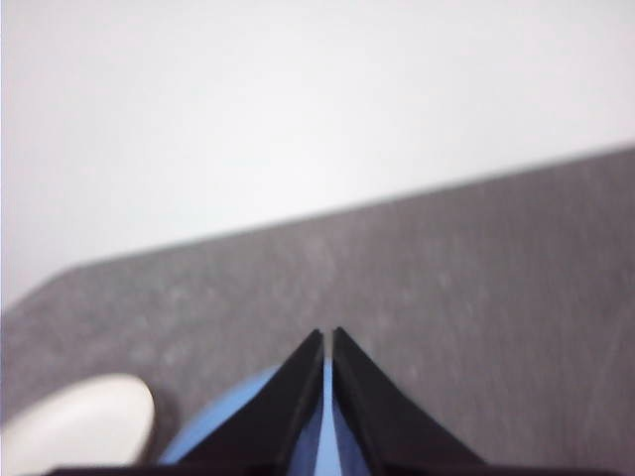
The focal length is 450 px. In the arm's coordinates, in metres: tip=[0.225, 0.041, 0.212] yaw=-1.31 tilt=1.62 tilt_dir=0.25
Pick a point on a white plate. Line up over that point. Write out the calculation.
White plate: pixel (79, 422)
Going straight down, the gripper lands: below the picture
Offset right in the picture ≈ -0.321 m
Offset up in the picture ≈ 0.265 m
Picture right, in the arm's axes = (cos(yaw), sin(yaw)) = (cos(-1.31), sin(-1.31)) = (0.258, -0.966)
Picture up, in the arm's axes = (-sin(yaw), cos(yaw)) = (0.966, 0.258)
Move = offset right × picture right + offset up × picture up = -0.321 × (0.258, -0.966) + 0.265 × (0.966, 0.258) = (0.173, 0.378) m
New position = tip + move = (0.225, 0.041) + (0.173, 0.378) = (0.398, 0.419) m
Distance to move = √(0.173² + 0.378²) = 0.416 m
Lined up to begin with (within 0.02 m)? 0.416 ≥ 0.02, so no
